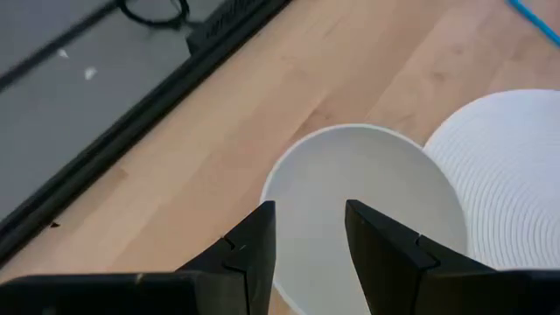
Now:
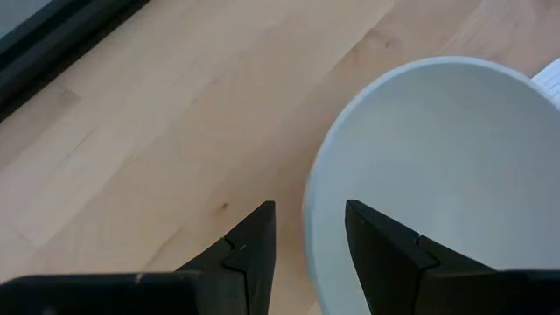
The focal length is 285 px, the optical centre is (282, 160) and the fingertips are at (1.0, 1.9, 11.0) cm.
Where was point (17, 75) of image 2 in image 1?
[96, 164]
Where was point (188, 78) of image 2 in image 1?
[196, 153]
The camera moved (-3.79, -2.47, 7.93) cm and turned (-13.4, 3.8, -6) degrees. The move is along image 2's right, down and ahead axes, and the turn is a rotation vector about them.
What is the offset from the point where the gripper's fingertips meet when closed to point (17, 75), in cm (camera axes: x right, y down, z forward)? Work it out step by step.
Match in image 1: (96, 164)
Lens distortion: small
Corrected for the turn = (96, 164) rotated by (13.4, -3.8, 6) degrees = (65, 72)
Parallax in x = 65 - 17 = 48 px
Pixels from centre = 65 - 282 = -217 px
Depth = (focal length * move right - pixels from centre * move ahead) / parallax = (285 * (-3.79) - (-217) * 7.93) / 48 = (-1080.15 - (-1720.81)) / 48 = 640.66 / 48 = 13.3 cm
Right of the camera = (x - centre x) * depth / focal length = (17 - 282) * 13.3 / 285 = -12.4 cm
Down from the camera = (y - centre y) * depth / focal length = (75 - 160) * 13.3 / 285 = -4.0 cm
From the fingertips = (right, down, depth) - fingertips = (-12.4, -4.0, 13.3) - (1.0, 1.9, 11.0) = (-13.4, -5.9, 2.3) cm
Would closing now pinch that exact spot? no
